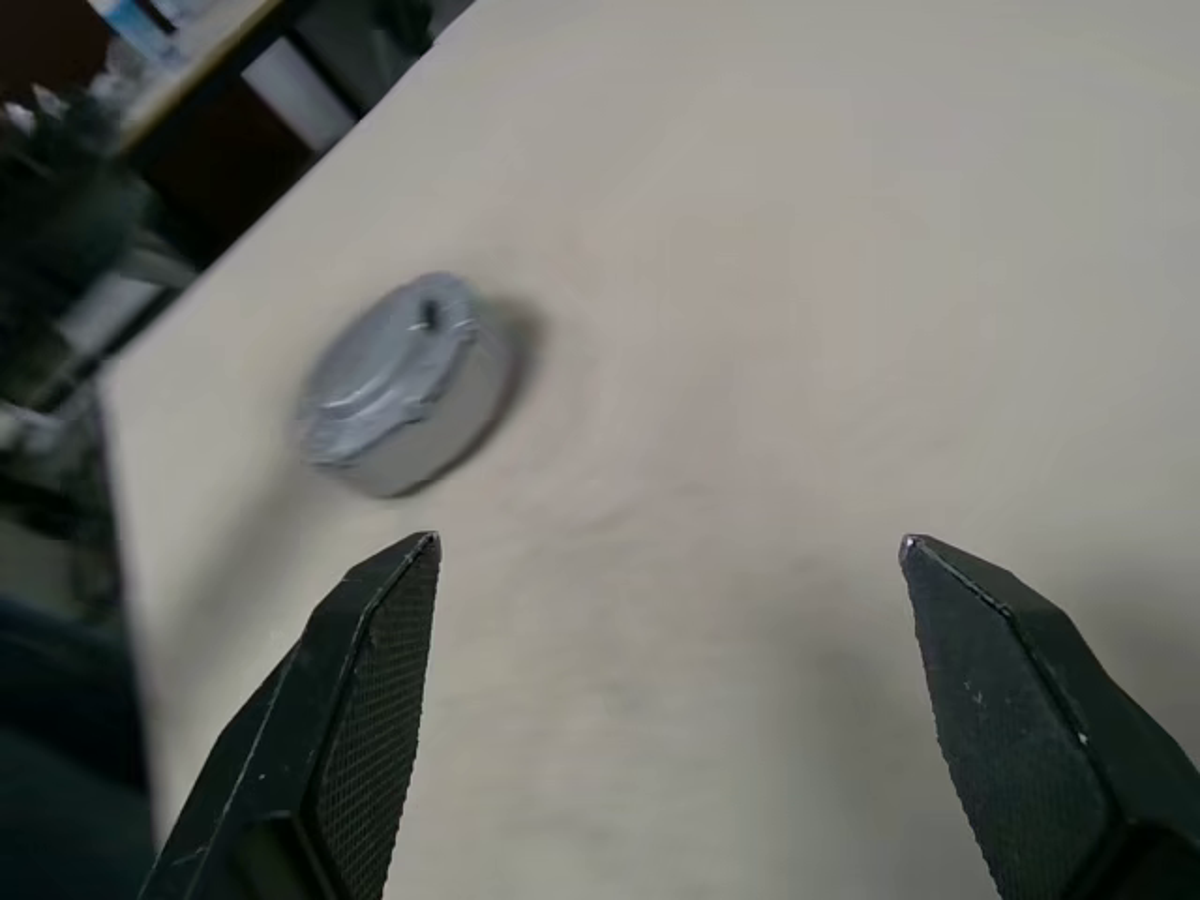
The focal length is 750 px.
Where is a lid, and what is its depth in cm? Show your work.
Location: (381, 375)
Endpoints: (305, 444), (473, 295)
Apparent span = √((473 − 305)² + (444 − 295)²) = 225 px
Physical span ≈ 8.4 cm
Distance = focal length × physical span ÷ apparent span = 750 × 8.4 ÷ 225 = 28.0 cm
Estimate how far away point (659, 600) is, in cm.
18.3
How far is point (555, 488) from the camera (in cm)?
23.2
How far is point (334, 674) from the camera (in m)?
0.071
